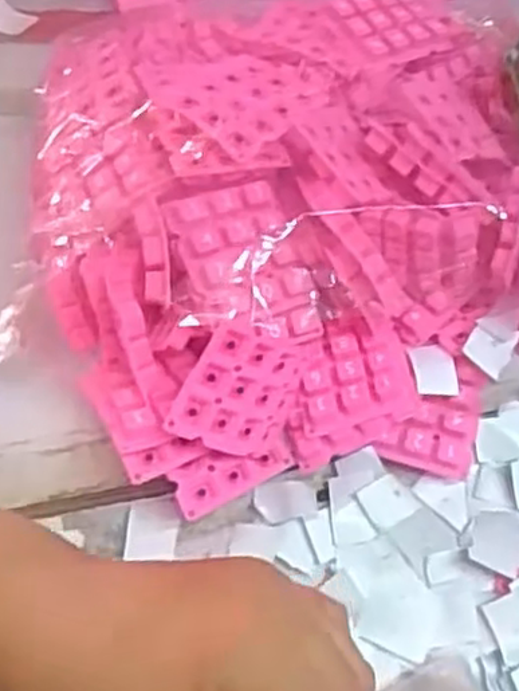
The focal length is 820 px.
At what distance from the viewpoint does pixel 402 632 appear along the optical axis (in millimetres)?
347

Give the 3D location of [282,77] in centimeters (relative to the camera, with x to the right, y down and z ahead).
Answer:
(1.0, -12.2, 36.4)

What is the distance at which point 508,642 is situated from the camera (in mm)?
335

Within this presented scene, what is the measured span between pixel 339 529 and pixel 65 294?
0.155 metres

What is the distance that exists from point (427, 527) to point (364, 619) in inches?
1.88

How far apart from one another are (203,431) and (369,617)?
0.339ft

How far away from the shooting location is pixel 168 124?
34.7cm

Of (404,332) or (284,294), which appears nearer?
(284,294)

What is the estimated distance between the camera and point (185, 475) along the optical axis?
13.95 inches

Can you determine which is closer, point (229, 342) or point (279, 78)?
point (229, 342)

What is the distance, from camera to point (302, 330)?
1.160 ft

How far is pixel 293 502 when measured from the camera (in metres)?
0.376

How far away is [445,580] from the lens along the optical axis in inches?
14.11

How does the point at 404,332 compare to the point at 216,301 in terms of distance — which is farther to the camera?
the point at 404,332

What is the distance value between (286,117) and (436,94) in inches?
3.61

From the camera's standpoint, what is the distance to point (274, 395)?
1.154 feet

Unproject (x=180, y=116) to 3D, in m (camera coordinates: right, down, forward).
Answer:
(-0.033, -0.097, 0.344)

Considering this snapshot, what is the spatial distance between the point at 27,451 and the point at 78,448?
0.071 feet

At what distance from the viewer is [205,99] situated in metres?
0.352

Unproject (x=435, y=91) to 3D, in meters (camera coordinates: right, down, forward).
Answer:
(0.086, -0.125, 0.387)
